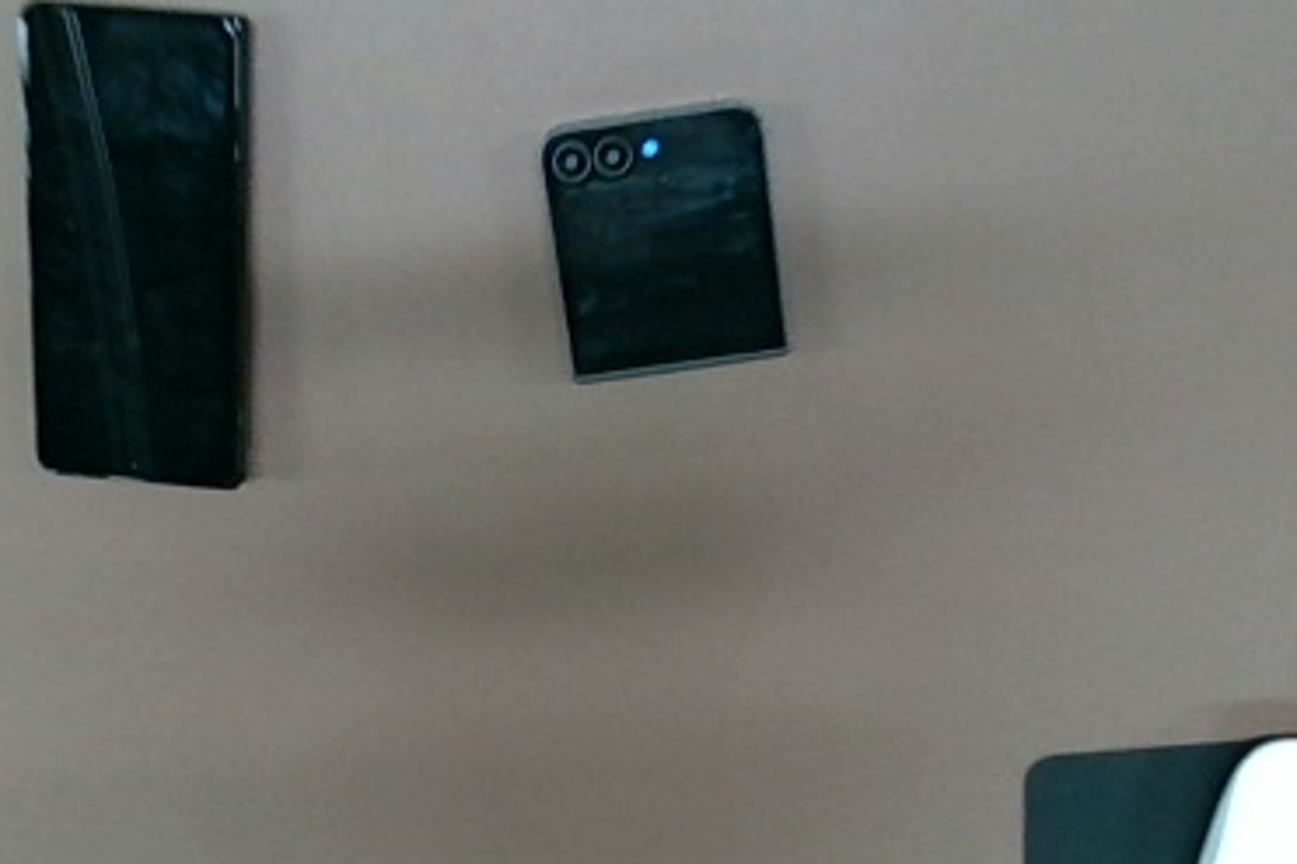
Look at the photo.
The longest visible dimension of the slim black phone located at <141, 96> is 16 cm.
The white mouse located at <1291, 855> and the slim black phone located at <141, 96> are 48 cm apart.
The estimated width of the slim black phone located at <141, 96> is 7 cm.
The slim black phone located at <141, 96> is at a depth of 43 cm.
